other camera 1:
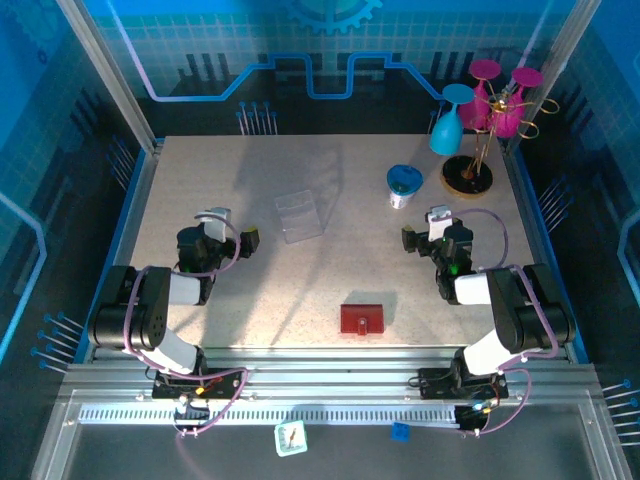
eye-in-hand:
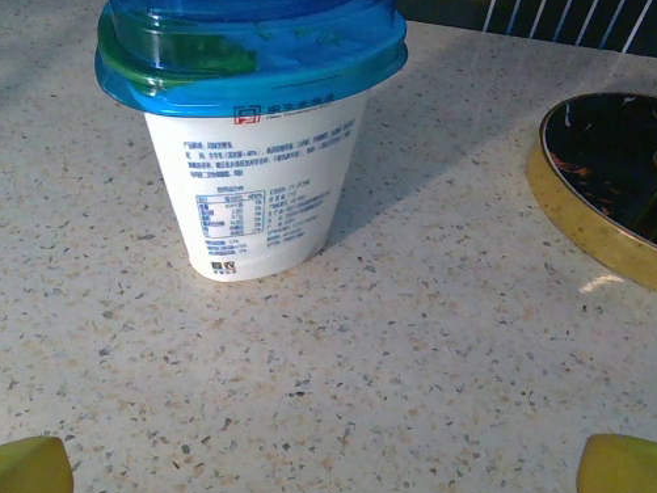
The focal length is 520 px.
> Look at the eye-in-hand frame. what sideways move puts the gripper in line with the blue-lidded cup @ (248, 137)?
left by 22 millimetres
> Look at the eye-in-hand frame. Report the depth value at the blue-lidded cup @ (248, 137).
155 millimetres
